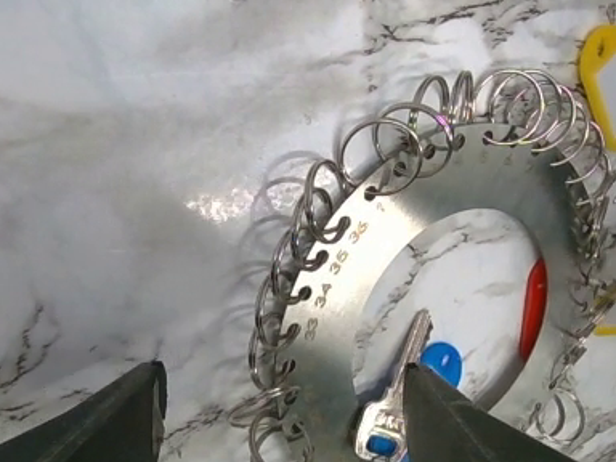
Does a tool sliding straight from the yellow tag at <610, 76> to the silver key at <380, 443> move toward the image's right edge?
no
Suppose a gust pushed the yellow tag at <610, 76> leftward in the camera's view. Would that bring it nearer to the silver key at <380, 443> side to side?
yes
